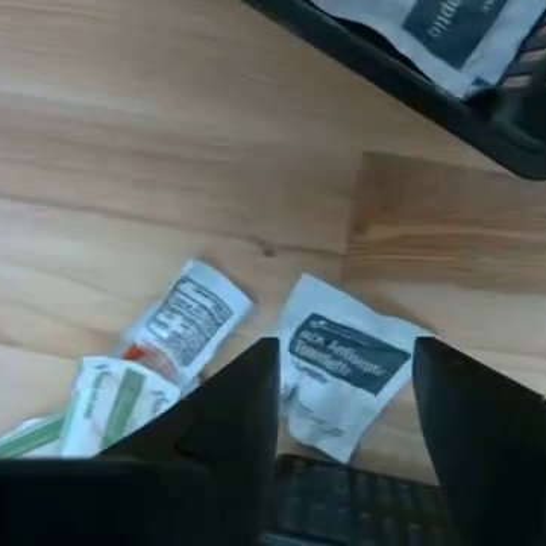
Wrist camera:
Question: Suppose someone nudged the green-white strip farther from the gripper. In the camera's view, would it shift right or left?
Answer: left

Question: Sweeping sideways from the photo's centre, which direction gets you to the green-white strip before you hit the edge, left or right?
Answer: left

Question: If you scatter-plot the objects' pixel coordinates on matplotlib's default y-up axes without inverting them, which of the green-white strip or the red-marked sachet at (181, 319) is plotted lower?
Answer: the red-marked sachet

